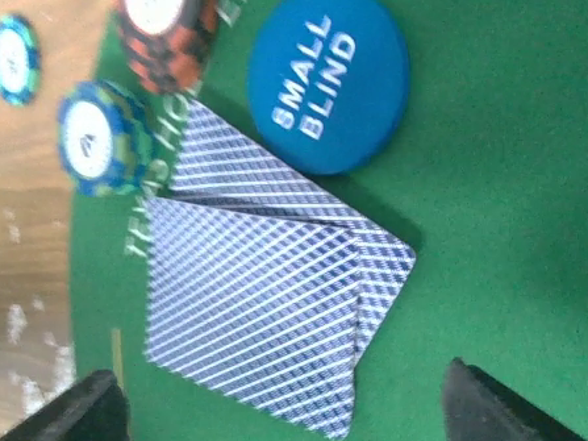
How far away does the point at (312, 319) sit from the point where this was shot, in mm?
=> 149 mm
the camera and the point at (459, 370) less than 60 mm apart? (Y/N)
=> N
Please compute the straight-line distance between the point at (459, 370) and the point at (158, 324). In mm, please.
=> 123 mm
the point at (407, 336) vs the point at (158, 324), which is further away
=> the point at (158, 324)
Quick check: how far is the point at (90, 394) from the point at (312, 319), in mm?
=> 76 mm
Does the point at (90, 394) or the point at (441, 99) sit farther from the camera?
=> the point at (441, 99)
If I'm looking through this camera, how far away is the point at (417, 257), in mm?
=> 130 mm
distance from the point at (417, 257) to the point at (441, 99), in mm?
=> 39 mm
